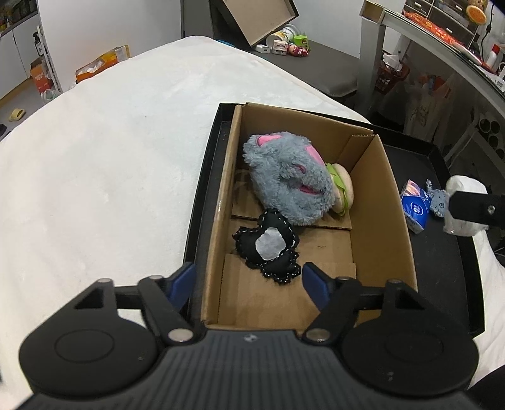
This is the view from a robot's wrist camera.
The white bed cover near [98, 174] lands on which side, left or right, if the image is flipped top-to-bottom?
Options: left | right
left
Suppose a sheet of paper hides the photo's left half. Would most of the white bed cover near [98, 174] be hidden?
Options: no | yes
yes
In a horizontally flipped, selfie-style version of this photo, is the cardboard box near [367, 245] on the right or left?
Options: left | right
left
